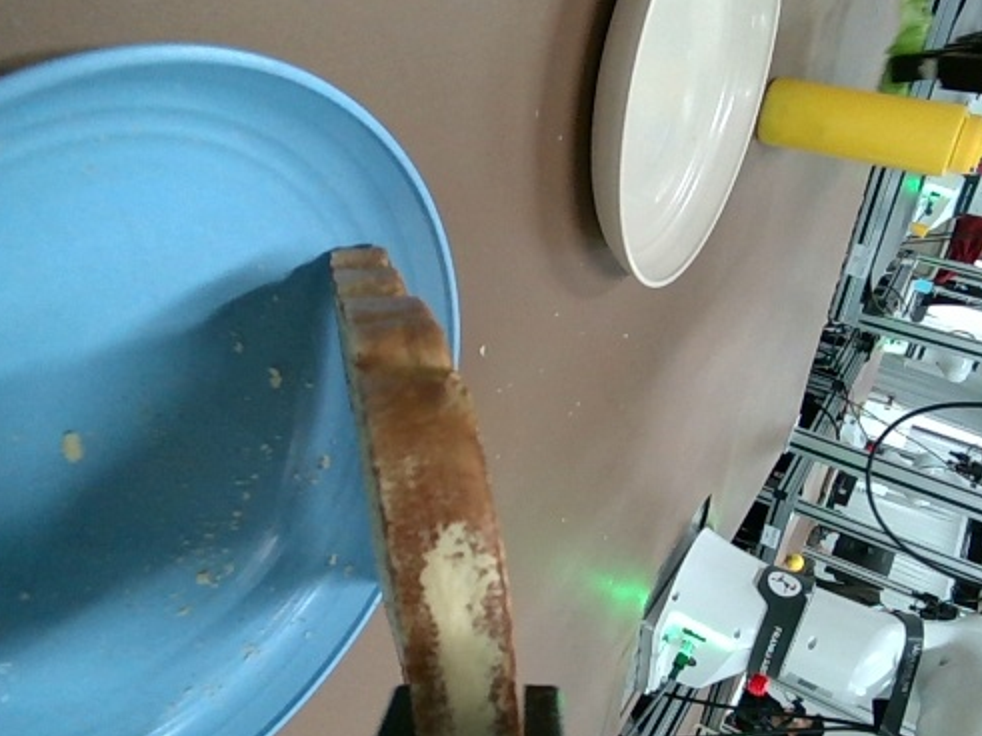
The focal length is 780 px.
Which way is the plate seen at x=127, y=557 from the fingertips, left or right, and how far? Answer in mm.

Left: 90 millimeters.

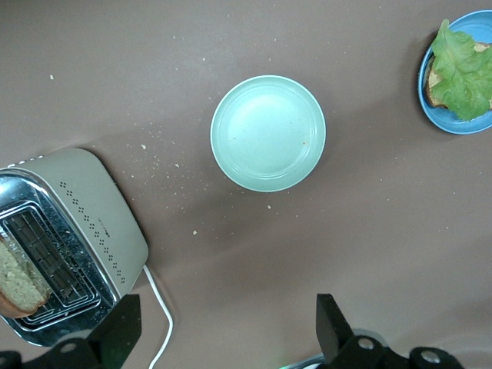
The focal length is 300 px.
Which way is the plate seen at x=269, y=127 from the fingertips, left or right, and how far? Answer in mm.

Right: 46 millimeters.

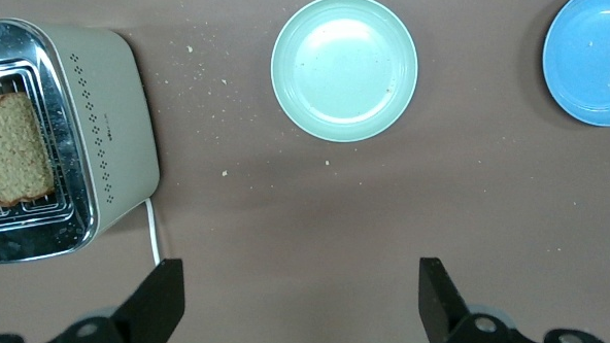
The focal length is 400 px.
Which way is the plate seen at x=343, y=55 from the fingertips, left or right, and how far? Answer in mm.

Right: 31 millimeters.

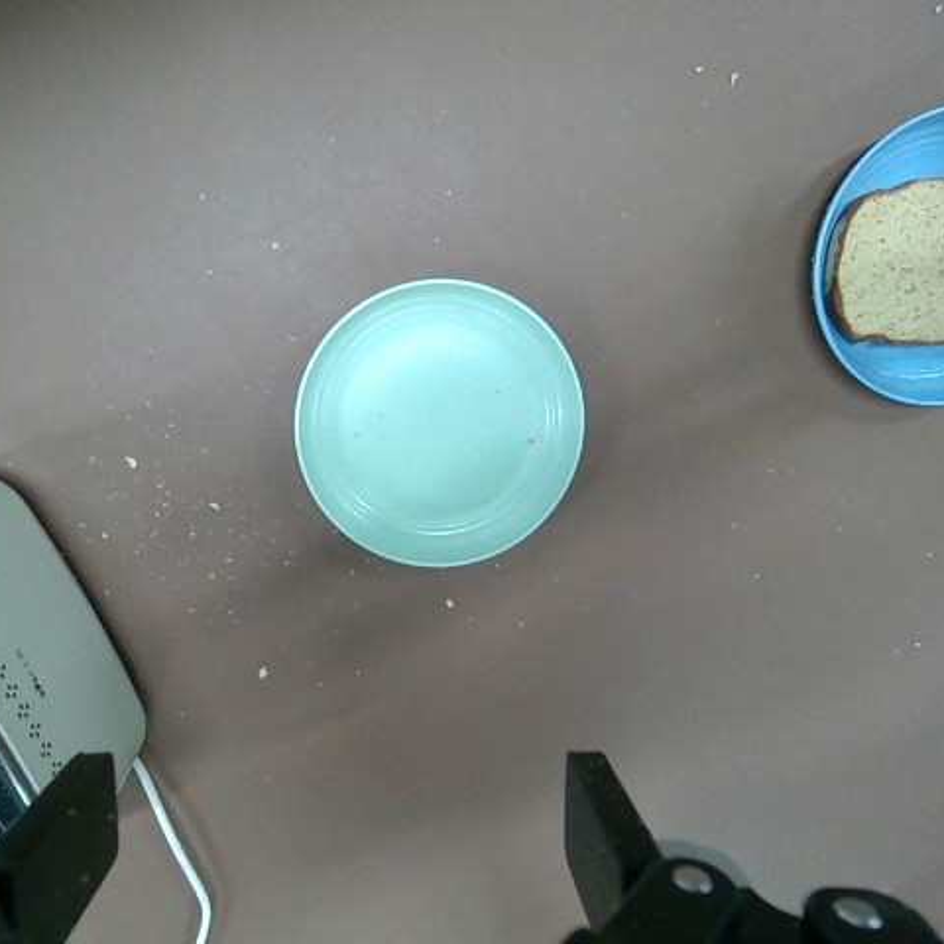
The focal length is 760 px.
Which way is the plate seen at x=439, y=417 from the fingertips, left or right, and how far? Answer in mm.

Right: 43 millimeters.

